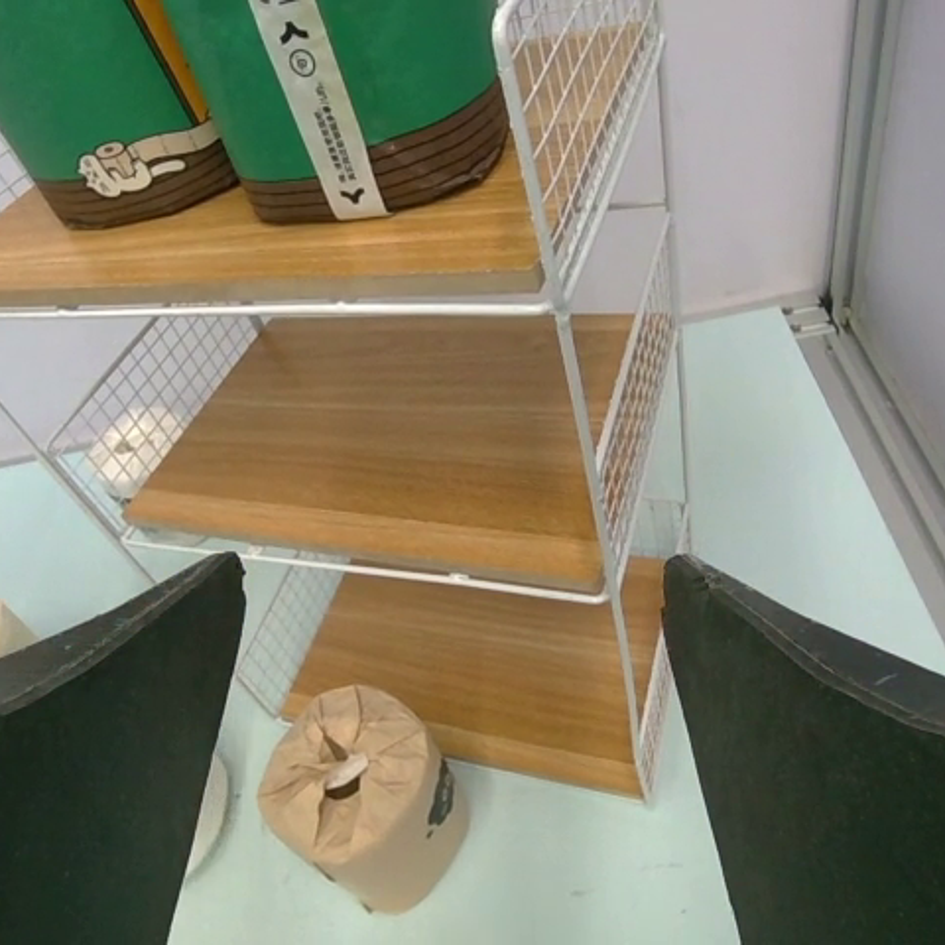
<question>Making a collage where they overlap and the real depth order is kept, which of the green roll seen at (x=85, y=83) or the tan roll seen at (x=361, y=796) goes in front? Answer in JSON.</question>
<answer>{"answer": "the green roll"}</answer>
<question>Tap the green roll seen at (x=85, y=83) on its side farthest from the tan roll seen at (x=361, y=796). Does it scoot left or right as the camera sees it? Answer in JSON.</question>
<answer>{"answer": "right"}</answer>
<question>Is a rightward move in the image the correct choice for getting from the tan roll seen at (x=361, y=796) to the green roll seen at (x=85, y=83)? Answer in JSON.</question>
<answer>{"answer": "no"}</answer>
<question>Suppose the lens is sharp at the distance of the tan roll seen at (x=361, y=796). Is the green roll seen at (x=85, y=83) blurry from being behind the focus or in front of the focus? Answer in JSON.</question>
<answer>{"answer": "in front of the focus"}</answer>
